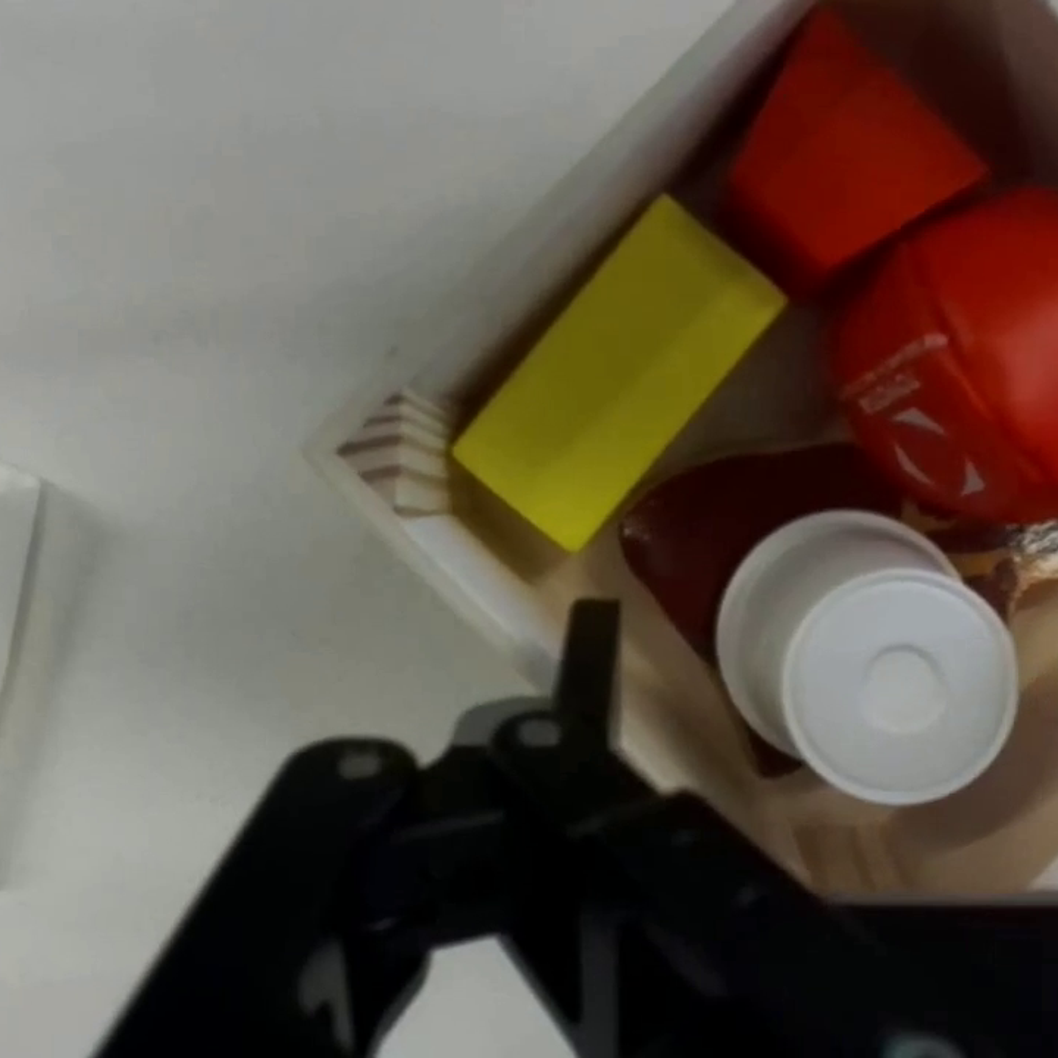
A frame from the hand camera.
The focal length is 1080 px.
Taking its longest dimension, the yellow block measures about 6.0 centimetres.
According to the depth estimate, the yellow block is 19.1 centimetres from the camera.
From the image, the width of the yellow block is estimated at 2.9 centimetres.
